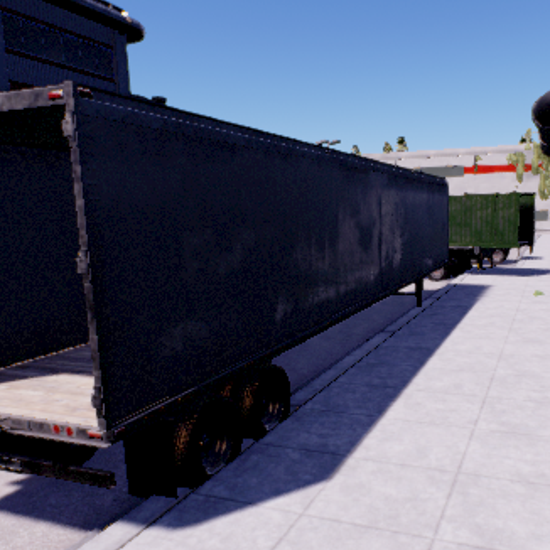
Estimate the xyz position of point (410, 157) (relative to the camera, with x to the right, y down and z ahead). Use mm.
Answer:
(19338, -16354, 74077)

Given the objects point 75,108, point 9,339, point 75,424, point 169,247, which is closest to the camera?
point 75,108

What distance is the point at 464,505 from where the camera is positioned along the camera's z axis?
15.9 ft

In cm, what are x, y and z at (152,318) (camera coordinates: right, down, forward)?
(-106, 40, 511)

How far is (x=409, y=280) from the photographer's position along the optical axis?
13104 mm

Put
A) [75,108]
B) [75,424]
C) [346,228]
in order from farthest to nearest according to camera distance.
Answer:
[346,228]
[75,424]
[75,108]

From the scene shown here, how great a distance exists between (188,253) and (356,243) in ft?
16.0

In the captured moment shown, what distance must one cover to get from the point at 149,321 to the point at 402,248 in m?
8.66

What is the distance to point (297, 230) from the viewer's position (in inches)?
302

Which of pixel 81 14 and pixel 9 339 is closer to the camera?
pixel 9 339

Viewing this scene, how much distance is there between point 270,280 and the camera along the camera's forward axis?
7.01 meters

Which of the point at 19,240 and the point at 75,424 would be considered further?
the point at 19,240

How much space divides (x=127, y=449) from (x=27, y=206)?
11.0 feet

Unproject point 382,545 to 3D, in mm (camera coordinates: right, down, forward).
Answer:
(919, 2287, 4385)

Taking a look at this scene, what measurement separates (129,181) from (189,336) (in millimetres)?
1632

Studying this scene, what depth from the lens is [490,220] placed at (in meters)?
21.0

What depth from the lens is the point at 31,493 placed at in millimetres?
6511

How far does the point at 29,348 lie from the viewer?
7.22 m

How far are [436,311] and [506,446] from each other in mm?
8740

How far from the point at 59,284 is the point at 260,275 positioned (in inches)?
108

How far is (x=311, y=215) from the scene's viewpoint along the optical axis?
8061 millimetres

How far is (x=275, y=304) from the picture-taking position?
714 centimetres

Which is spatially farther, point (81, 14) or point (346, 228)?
point (81, 14)
